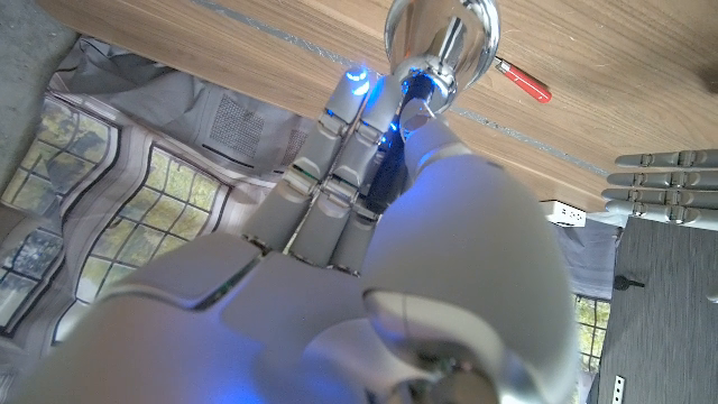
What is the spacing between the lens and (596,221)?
862mm

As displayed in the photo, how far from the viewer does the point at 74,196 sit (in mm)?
477

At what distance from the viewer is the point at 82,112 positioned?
0.505 metres

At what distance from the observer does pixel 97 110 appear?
19.85 inches

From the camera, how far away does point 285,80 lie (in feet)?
1.701

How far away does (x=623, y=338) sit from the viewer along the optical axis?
151.2 cm

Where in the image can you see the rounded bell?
[441, 40]

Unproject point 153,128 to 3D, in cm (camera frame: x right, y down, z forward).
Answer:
(-45.4, -16.4, 53.8)

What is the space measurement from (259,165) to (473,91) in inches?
19.35

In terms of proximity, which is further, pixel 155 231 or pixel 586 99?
pixel 155 231

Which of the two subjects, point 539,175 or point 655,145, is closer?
point 655,145

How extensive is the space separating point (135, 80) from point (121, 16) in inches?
5.91

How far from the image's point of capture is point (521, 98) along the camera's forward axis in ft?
1.328

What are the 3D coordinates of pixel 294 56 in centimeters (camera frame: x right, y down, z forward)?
(-12.2, -25.3, 44.2)

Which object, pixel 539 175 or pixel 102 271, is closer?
pixel 102 271

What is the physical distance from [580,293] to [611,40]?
0.807 m

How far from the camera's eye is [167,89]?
0.575m

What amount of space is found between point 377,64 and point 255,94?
35.0 cm
